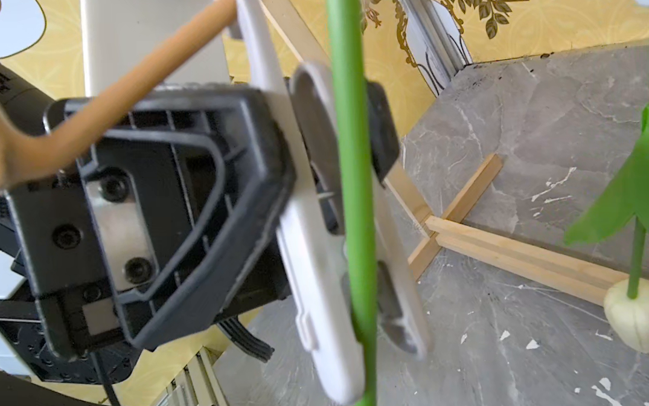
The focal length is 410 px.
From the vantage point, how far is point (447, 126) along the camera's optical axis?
0.709 metres

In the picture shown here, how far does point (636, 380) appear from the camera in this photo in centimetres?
28.2

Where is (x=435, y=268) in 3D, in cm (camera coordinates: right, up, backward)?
(14.1, -7.7, -49.8)

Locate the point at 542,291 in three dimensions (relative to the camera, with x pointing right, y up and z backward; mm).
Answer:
(217, -82, -383)

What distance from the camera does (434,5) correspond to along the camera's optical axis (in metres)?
0.791

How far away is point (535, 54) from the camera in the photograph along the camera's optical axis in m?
0.706

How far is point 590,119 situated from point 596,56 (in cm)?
13.5

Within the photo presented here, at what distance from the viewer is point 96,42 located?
139mm

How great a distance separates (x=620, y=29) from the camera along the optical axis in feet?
1.882

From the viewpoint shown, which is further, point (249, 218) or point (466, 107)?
point (466, 107)

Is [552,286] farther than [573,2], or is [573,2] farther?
[573,2]

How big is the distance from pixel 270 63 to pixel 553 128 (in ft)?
1.805

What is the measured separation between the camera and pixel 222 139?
9.3 cm

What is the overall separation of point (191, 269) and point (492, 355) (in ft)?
1.143

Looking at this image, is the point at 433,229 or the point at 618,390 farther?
the point at 433,229

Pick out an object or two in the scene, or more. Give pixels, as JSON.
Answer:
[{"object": "white peg", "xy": [317, 269]}, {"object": "cream tulip", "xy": [640, 314]}]

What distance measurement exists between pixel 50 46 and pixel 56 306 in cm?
58.6

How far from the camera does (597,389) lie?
29.5cm
